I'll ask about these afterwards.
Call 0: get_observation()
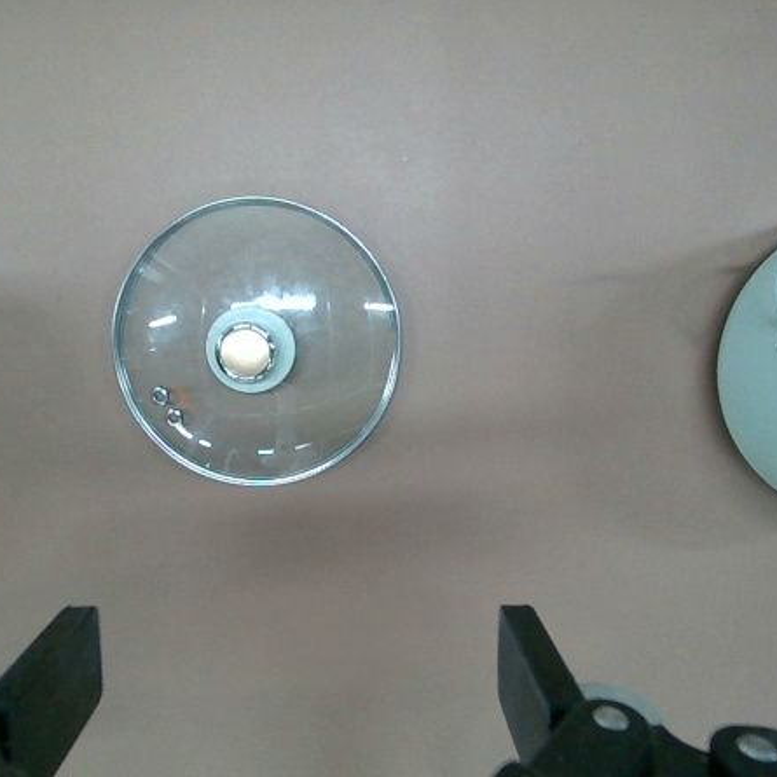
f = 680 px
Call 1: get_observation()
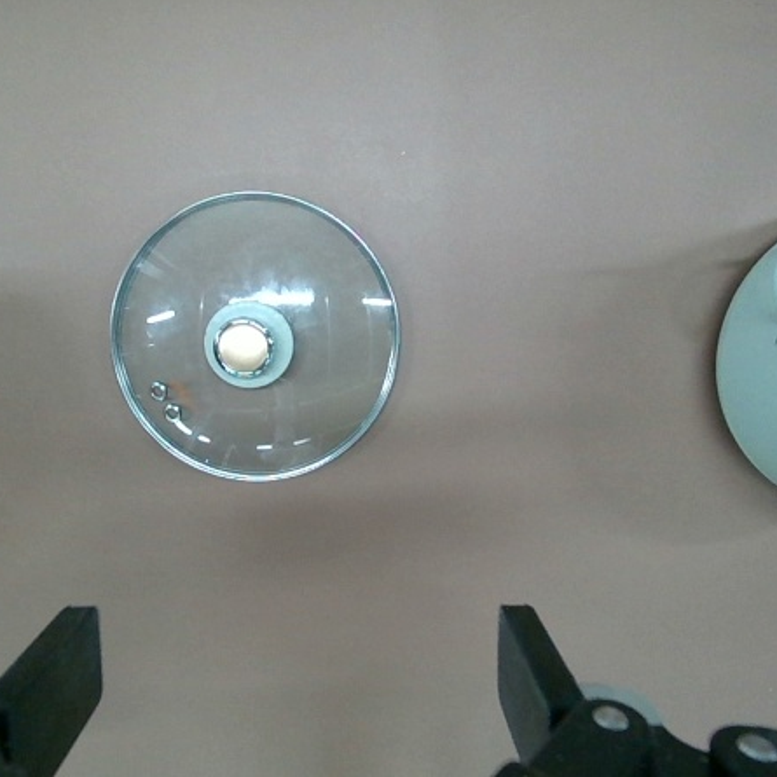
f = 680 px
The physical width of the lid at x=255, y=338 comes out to 24 cm.
